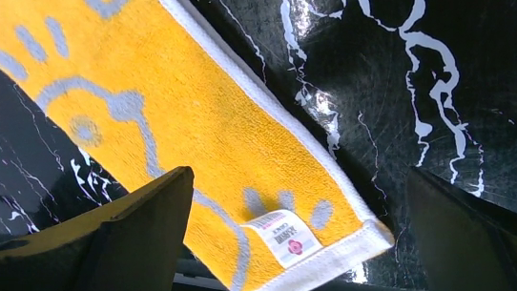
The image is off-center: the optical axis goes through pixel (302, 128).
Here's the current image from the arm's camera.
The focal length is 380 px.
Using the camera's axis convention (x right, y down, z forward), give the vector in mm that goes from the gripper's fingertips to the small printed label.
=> (-7, 40, 54)
